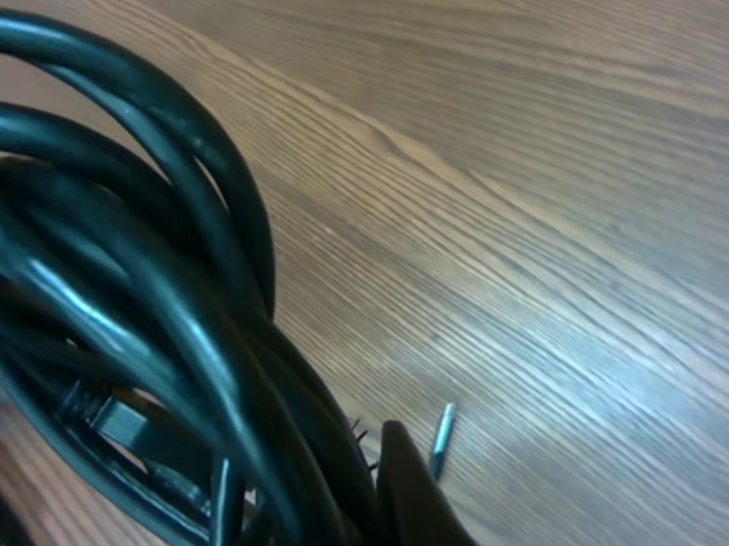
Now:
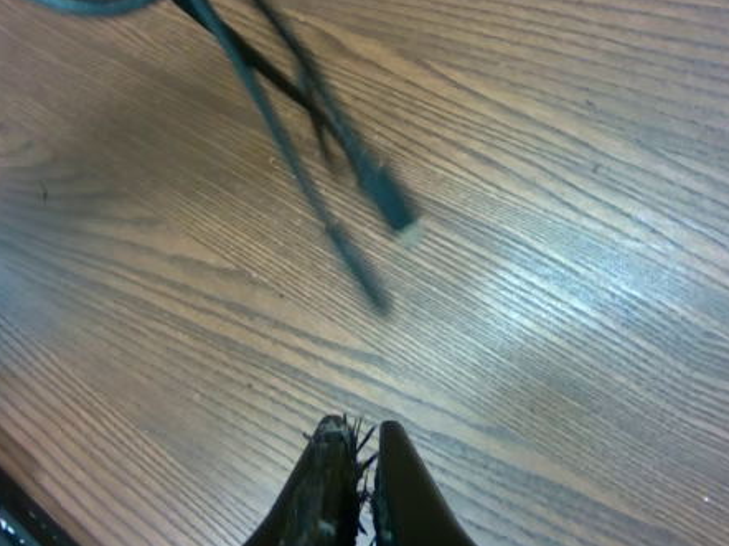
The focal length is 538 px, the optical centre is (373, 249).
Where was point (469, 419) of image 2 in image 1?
[475, 513]
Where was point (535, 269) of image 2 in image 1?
[552, 374]
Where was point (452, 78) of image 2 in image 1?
[491, 188]
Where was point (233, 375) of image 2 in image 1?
hidden
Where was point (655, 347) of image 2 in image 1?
[662, 464]
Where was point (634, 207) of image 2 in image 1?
[649, 327]
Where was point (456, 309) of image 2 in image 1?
[473, 402]
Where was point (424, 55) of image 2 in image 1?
[467, 164]
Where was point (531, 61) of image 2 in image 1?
[564, 183]
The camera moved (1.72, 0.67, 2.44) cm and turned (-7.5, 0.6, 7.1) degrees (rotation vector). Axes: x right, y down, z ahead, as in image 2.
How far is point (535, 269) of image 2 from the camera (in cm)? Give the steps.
Match in image 1: (552, 374)
Lens distortion: small
Corrected for the turn = (552, 374) rotated by (7.5, -0.6, -7.1) degrees = (552, 279)
Disparity in x = 552 - 535 = 17 px
Pixels from centre = 552 - 373 = 179 px
Depth = (focal length * move right - pixels from centre * move ahead) / disparity = (538 * 1.72 - 179 * 2.44) / 17 = (925.36 - 436.76) / 17 = 488.6 / 17 = 28.7 cm
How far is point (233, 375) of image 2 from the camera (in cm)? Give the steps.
Match in image 1: hidden, so can't triangulate
Depth: about 32.3 cm
